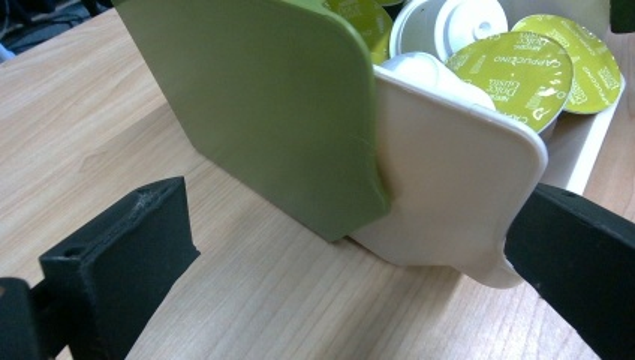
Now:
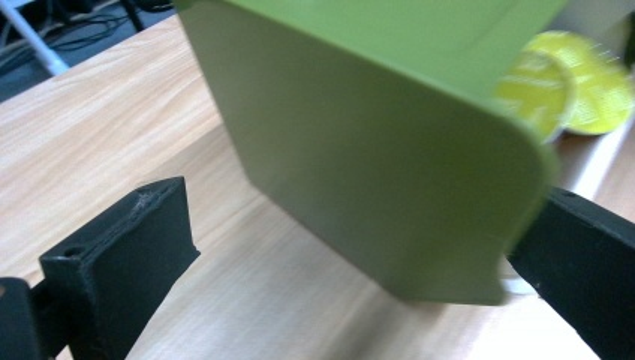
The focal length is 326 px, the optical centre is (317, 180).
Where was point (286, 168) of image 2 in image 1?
[215, 122]
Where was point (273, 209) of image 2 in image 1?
[217, 171]
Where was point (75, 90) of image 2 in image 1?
[24, 75]
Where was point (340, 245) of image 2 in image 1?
[274, 195]
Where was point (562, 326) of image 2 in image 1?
hidden
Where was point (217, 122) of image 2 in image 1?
[164, 100]
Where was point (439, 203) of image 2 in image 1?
[318, 118]
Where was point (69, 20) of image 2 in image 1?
[30, 20]
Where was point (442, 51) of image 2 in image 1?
out of view
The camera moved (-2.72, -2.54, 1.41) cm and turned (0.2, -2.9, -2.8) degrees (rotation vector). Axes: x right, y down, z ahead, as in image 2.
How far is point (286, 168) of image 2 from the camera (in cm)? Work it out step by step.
Same point in image 1: (215, 122)
Lens distortion: small
With the camera's turn undone = (215, 122) rotated by (-0.2, 2.9, 2.8) degrees = (236, 120)
Disparity in x = 236 - 286 = -50 px
Pixels from centre = 236 - 317 = -81 px
Depth = (focal length · move right - pixels from centre · move ahead) / disparity = (326 · (-2.72) - (-81) · 1.41) / (-50) = (-886.72 - (-114.21)) / (-50) = -772.51 / (-50) = 15.5 cm
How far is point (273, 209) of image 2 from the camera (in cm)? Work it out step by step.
Same point in image 1: (217, 171)
Lens distortion: small
With the camera's turn undone = (217, 171) rotated by (-0.2, 2.9, 2.8) degrees = (235, 168)
Disparity in y = 168 - 209 = -41 px
Pixels from centre = 168 - 180 = -12 px
Depth = (focal length · move down - pixels from centre · move ahead) / disparity = (326 · (-2.54) - (-12) · 1.41) / (-41) = (-828.04 - (-16.92)) / (-41) = -811.12 / (-41) = 19.8 cm
